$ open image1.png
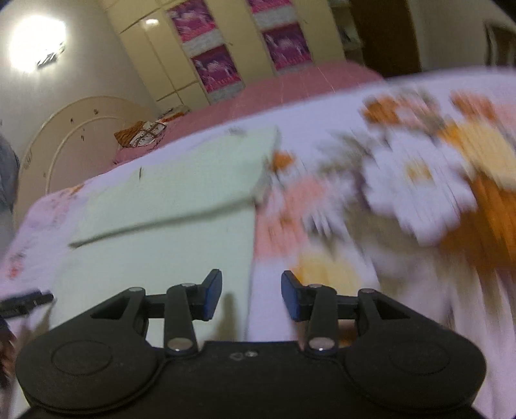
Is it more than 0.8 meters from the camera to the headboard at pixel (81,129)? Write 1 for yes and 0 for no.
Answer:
1
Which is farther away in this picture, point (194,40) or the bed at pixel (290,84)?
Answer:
Looks like point (194,40).
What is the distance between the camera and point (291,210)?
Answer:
It's roughly 0.23 meters from the lens.
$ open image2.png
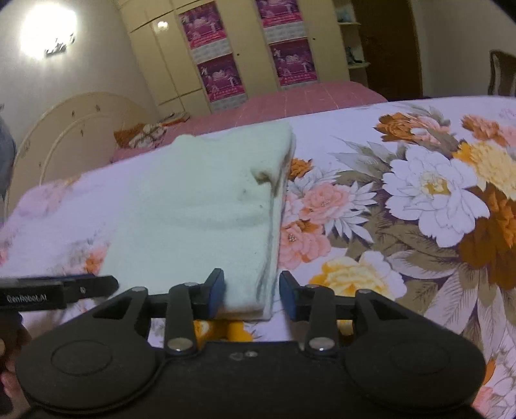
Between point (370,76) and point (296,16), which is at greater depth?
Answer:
Point (370,76) is further away.
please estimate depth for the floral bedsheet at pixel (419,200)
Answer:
0.18 meters or so.
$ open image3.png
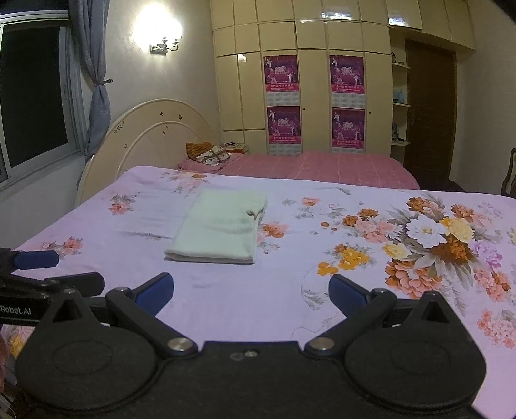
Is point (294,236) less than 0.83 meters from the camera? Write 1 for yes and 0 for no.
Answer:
1
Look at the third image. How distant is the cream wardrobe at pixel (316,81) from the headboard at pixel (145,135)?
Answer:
Around 1.84 meters, point to point.
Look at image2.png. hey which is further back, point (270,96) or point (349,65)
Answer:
Point (349,65), I'd say.
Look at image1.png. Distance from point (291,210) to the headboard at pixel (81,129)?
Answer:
1.71 meters or so.
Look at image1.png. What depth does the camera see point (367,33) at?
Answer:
The camera is 1.88 meters from point (367,33).
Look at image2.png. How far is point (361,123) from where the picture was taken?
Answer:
Roughly 0.32 meters.
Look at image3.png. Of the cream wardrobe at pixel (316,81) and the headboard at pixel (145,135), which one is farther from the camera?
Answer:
The cream wardrobe is further.
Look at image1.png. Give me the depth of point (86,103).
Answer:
Close to 1.30 meters.
